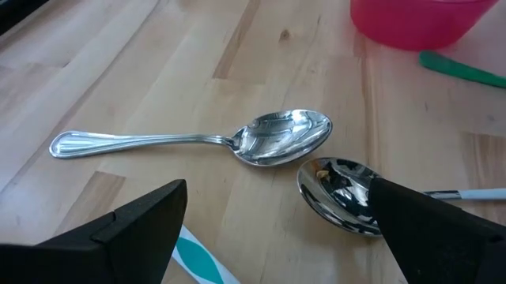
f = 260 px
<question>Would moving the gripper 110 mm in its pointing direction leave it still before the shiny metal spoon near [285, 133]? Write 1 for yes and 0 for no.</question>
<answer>0</answer>
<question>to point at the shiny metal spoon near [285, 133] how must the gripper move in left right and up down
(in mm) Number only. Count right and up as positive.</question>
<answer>(8, 10)</answer>
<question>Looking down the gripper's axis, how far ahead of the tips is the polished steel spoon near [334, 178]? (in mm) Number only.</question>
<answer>22</answer>
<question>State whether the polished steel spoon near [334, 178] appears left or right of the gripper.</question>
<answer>right</answer>
